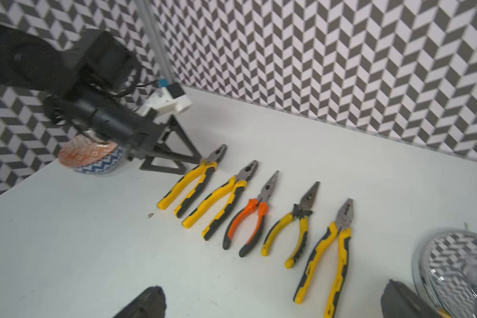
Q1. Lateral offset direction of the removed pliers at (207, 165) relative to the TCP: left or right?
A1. Looks like left.

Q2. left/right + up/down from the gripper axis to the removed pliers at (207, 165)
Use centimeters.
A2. You'd move 10.3cm to the left and 11.7cm down.

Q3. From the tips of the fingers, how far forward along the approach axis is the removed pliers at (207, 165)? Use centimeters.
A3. About 33.8cm.

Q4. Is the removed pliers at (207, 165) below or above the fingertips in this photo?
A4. In the photo, the removed pliers at (207, 165) is above the fingertips.

